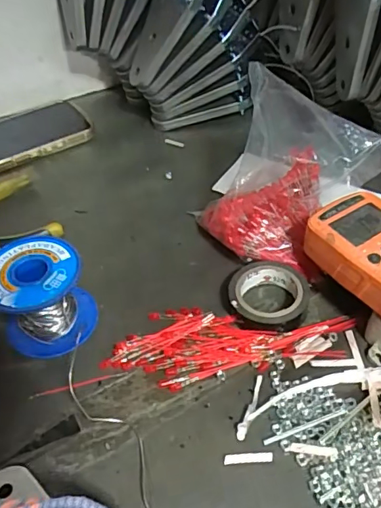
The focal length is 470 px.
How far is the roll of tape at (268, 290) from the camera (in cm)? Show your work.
Opposite edges: (227, 294), (310, 294)
Actual span: about 6.4 cm
Span in the image = 310 - 227 = 83 px
Distance = focal length * actual span / span in the image = 470 * 6.4 / 83 = 36.2 cm
